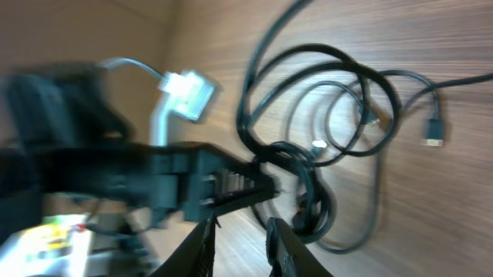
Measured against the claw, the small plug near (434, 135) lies right.
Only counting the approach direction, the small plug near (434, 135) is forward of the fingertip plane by 0.166 m.
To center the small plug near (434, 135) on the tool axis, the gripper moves 0.198 m to the right and 0.034 m down.
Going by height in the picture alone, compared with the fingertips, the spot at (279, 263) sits lower.
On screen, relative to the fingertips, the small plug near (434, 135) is higher.
